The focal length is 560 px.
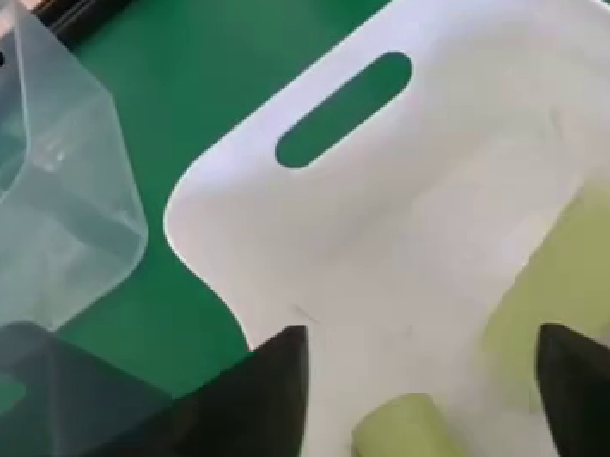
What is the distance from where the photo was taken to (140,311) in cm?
29.8

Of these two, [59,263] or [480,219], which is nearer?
[480,219]

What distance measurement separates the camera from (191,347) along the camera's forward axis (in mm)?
268

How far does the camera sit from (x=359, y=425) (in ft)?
0.569

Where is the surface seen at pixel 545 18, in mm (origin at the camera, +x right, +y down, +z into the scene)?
(70, -62, 159)

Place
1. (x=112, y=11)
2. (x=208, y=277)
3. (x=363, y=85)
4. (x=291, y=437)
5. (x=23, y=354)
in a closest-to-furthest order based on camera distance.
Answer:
(x=291, y=437)
(x=208, y=277)
(x=23, y=354)
(x=363, y=85)
(x=112, y=11)

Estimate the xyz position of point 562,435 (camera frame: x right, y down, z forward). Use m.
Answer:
(0.043, 0.035, 0.088)

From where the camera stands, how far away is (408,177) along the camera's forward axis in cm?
22.3

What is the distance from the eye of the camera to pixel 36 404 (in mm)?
227

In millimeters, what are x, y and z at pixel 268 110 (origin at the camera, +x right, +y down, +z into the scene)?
(-11, -37, 183)

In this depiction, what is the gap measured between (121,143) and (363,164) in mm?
208

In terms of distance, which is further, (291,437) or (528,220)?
(528,220)

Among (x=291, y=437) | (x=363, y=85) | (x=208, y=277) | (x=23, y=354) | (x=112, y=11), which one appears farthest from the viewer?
(x=112, y=11)

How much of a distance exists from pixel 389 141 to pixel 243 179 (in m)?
0.056

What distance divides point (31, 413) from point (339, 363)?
123 mm

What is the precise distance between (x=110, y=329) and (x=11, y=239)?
0.069m

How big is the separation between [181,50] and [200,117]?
0.232 ft

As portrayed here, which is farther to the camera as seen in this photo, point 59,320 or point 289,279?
point 59,320

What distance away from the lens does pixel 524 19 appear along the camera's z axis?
6.58 inches

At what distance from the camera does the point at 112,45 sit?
0.445 metres

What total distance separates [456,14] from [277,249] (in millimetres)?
103

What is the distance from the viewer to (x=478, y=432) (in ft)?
0.583

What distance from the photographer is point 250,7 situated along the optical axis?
370 mm
